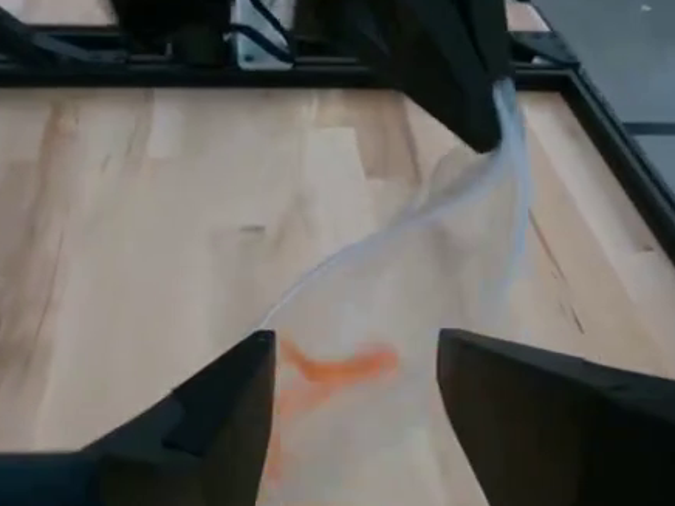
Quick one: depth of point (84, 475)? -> 3.5 cm
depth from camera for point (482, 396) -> 8.9 cm
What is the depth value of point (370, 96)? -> 49.2 cm
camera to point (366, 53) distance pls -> 16.7 cm
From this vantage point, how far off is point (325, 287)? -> 34.7 cm
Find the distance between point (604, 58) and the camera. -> 207.0 cm
